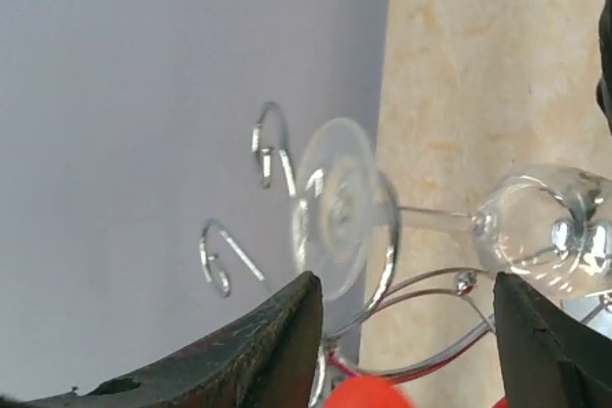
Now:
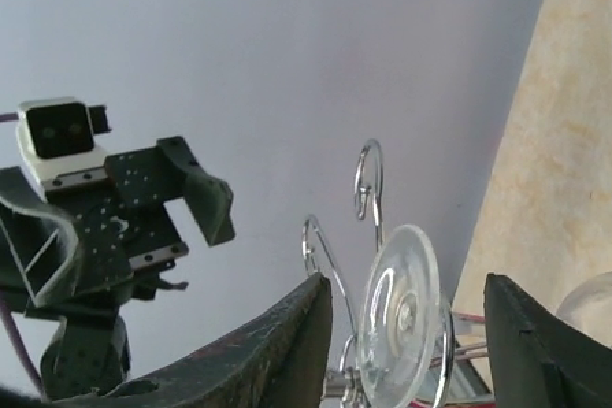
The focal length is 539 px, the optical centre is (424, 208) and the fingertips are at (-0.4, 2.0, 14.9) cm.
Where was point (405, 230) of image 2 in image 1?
[333, 125]
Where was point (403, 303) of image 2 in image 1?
[335, 197]
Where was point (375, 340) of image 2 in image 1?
[306, 241]
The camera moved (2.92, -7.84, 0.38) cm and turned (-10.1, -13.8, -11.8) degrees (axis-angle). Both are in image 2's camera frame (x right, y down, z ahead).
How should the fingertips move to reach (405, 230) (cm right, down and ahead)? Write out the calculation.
Match in image 1: (333, 125)
Lens distortion: small
Corrected for the turn = (333, 125) rotated by (10.1, 13.8, 11.8) degrees = (492, 21)
Parallax in y = 21 - 230 = -209 px
Pixels from centre = 21 - 208 = -187 px
Depth = (focal length * move down - pixels from centre * move ahead) / parallax = (539 * (-7.84) - (-187) * 0.38) / (-209) = (-4225.76 - (-71.06)) / (-209) = -4154.7 / (-209) = 19.9 cm
Right of the camera = (x - centre x) * depth / focal length = (405 - 424) * 19.9 / 539 = -0.7 cm
Down from the camera = (y - centre y) * depth / focal length = (230 - 208) * 19.9 / 539 = 0.8 cm
Offset = (right, down, depth) - fingertips = (-0.7, 0.8, 19.9) - (-0.4, 2.0, 14.9) = (-0.3, -1.2, 5.0) cm
Would the fingertips close on that exact spot? no
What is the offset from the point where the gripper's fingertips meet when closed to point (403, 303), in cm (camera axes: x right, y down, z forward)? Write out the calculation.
Match in image 1: (335, 197)
Lens distortion: small
Corrected for the turn = (335, 197) rotated by (10.1, 13.8, 11.8) degrees = (479, 97)
Parallax in y = 97 - 303 = -206 px
Pixels from centre = 97 - 208 = -111 px
Depth = (focal length * move down - pixels from centre * move ahead) / parallax = (539 * (-7.84) - (-111) * 0.38) / (-206) = (-4225.76 - (-42.18)) / (-206) = -4183.58 / (-206) = 20.3 cm
Right of the camera = (x - centre x) * depth / focal length = (403 - 424) * 20.3 / 539 = -0.8 cm
Down from the camera = (y - centre y) * depth / focal length = (303 - 208) * 20.3 / 539 = 3.6 cm
Offset = (right, down, depth) - fingertips = (-0.8, 3.6, 20.3) - (-0.4, 2.0, 14.9) = (-0.4, 1.6, 5.4) cm
Would the fingertips close on that exact spot? no
